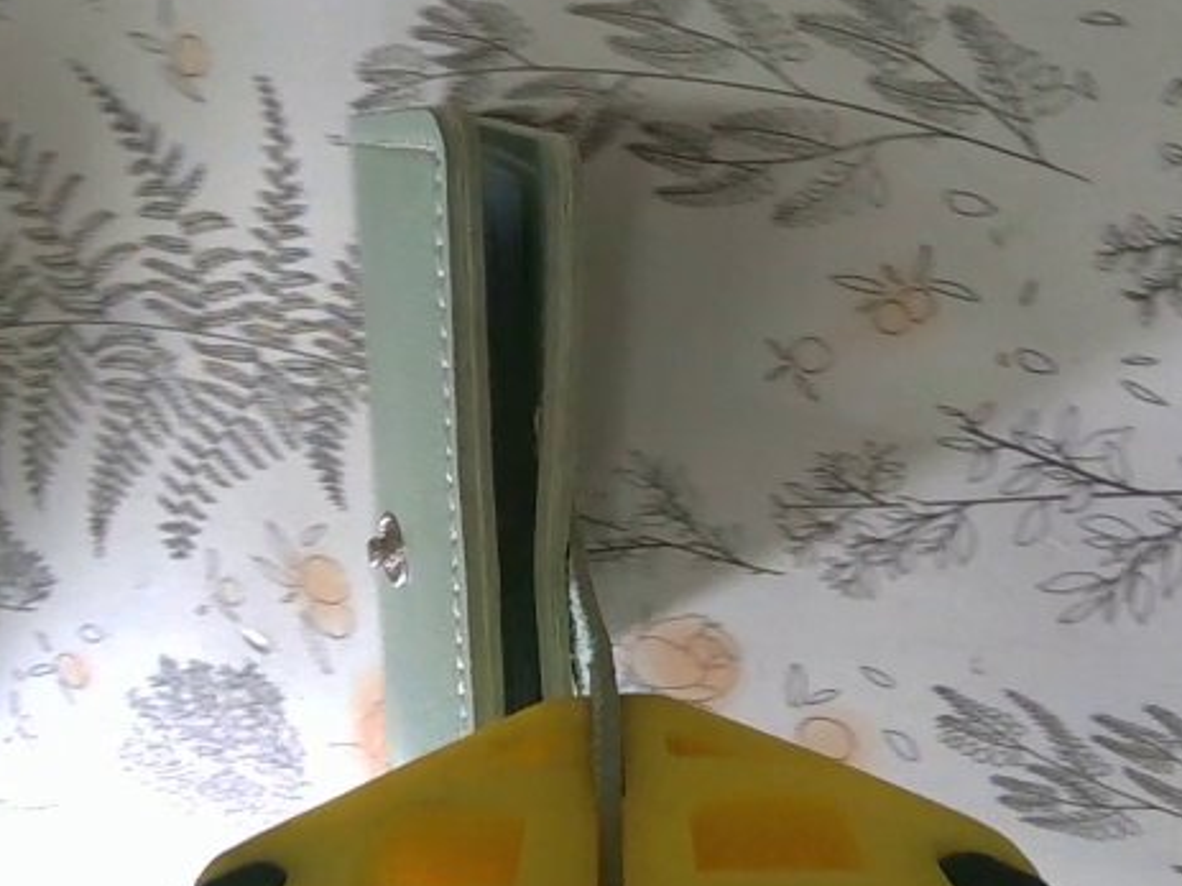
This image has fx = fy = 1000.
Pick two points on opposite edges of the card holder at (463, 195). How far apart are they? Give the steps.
True size ≈ 3.4 cm
Edge pixels: (373, 437), (572, 428)
Apparent size = √((572 − 373)² + (437 − 428)²) = 199 px
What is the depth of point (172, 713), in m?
0.219
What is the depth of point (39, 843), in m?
0.250
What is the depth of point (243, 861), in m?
0.064
